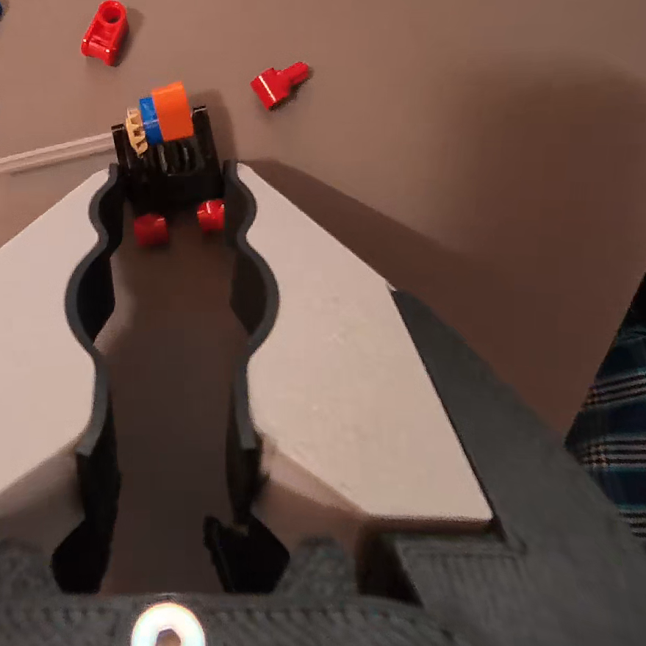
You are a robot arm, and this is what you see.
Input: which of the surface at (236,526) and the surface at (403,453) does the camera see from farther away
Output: The surface at (236,526)
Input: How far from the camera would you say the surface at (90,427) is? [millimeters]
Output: 70 millimetres
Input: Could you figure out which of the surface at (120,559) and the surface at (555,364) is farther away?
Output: The surface at (555,364)
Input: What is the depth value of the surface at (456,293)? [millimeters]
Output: 161 millimetres
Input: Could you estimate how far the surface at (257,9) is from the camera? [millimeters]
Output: 151 millimetres
